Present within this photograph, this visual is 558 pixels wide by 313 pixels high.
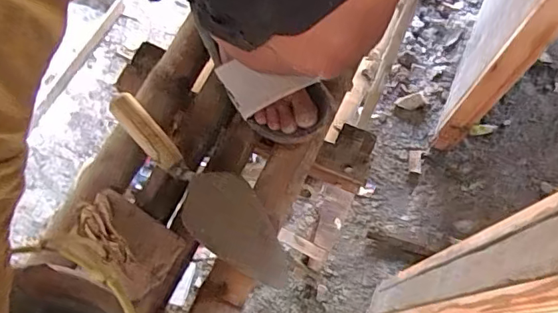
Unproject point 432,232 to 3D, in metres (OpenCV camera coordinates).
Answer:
(0.721, 0.357, 2.320)

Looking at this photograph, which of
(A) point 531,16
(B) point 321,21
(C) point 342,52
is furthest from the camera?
(A) point 531,16

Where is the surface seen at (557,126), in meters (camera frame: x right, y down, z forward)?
(1.432, -0.155, 2.543)

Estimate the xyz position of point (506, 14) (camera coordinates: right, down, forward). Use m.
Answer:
(0.886, -0.555, 1.927)

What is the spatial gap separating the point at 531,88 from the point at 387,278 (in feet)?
4.267

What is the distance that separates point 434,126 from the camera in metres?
2.519

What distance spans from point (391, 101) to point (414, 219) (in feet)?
2.037

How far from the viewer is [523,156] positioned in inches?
96.73

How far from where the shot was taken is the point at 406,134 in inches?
99.39

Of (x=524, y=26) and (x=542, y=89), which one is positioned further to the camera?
(x=542, y=89)

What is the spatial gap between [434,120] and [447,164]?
240 mm

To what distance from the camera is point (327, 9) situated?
0.290 m

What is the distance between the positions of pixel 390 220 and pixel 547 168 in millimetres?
835

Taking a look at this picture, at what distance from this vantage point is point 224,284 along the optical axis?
571 millimetres

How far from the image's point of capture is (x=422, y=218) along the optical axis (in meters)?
2.364

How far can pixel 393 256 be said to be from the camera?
226.2 cm

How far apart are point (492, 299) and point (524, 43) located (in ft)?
3.382

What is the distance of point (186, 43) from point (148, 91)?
0.285 feet

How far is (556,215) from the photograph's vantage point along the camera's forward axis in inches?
32.73

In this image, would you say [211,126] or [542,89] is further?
[542,89]

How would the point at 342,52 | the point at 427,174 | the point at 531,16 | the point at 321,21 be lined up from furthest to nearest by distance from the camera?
the point at 427,174
the point at 531,16
the point at 342,52
the point at 321,21

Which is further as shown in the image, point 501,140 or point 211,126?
point 501,140

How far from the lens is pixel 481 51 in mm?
2128
